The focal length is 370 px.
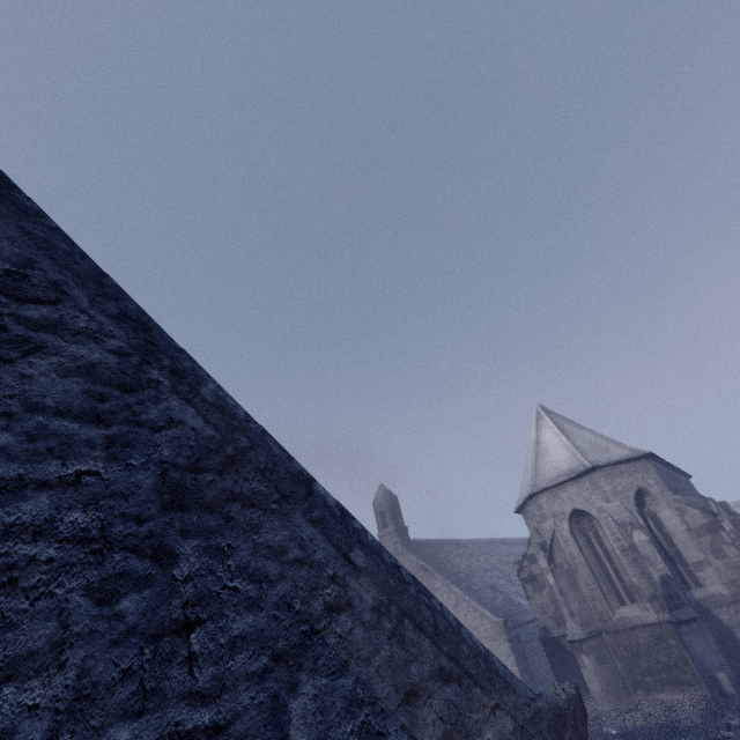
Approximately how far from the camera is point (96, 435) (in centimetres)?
154

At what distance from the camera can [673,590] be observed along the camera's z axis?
39.7 ft

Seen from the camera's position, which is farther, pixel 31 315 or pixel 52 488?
pixel 31 315

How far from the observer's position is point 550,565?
581 inches

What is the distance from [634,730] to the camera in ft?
33.7

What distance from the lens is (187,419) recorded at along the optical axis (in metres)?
1.83

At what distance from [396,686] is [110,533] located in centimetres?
143

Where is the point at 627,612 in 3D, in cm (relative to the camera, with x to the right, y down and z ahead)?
(945, 889, 1359)

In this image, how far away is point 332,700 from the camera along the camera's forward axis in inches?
60.1

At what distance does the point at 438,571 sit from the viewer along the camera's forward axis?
2355cm

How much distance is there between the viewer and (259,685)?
140 centimetres

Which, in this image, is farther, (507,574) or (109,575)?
(507,574)

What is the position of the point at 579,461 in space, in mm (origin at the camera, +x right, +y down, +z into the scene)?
(9128, 3998, 16094)

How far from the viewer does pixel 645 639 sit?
12.8 meters

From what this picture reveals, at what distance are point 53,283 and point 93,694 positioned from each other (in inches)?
67.3

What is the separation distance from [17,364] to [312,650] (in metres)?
1.71

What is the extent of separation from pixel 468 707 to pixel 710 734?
1227cm

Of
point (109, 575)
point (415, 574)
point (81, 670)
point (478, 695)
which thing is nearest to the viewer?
point (81, 670)

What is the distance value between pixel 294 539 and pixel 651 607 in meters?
17.0

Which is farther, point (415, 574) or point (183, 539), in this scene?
point (415, 574)

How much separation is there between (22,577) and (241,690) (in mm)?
836

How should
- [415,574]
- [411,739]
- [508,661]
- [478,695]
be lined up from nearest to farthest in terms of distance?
[411,739]
[478,695]
[508,661]
[415,574]

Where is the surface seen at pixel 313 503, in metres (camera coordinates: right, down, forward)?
(-0.31, 0.73, 2.02)
